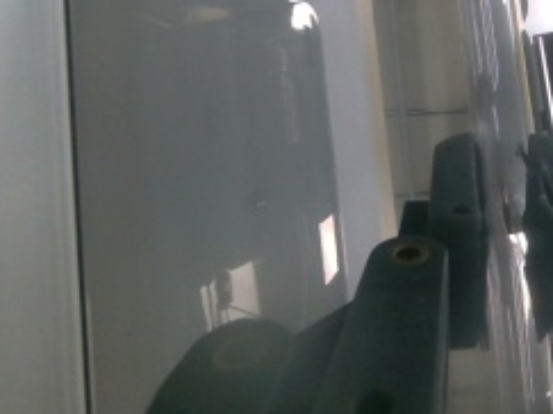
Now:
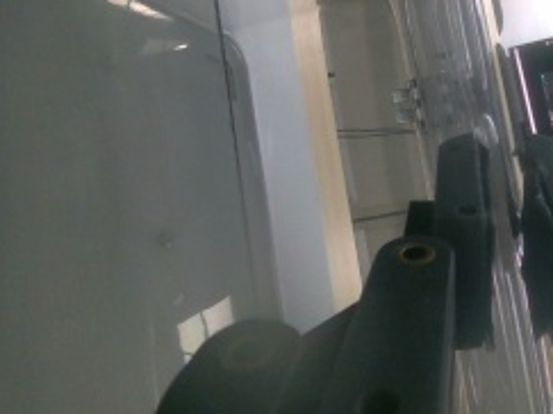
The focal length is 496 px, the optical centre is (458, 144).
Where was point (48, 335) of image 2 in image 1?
[167, 282]
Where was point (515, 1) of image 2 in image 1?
out of view
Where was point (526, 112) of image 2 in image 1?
[547, 101]
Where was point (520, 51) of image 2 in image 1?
[544, 39]
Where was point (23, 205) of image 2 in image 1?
[147, 155]
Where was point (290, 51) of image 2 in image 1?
[354, 22]
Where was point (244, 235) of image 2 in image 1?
[317, 201]
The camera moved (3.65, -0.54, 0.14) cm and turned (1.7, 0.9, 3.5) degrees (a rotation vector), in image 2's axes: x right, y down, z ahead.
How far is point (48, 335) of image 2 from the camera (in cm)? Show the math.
Match in image 1: (167, 282)
Lens distortion: small
Without the rotation = (167, 282) rotated by (-1.7, -0.9, -3.5) degrees = (163, 318)
Parallax in x = 163 − 48 = 115 px
Pixels from centre = 163 − 458 = -295 px
Depth = (focal length × move right − pixels from centre × move ahead) / parallax = (496 × 3.65 − (-295) × 0.14) / 115 = (1810.4 − (-41.3)) / 115 = 1851.7 / 115 = 16.1 cm
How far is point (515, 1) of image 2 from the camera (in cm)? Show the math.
Match in image 1: out of view, so can't triangulate
Estimated depth ≈ 394.4 cm
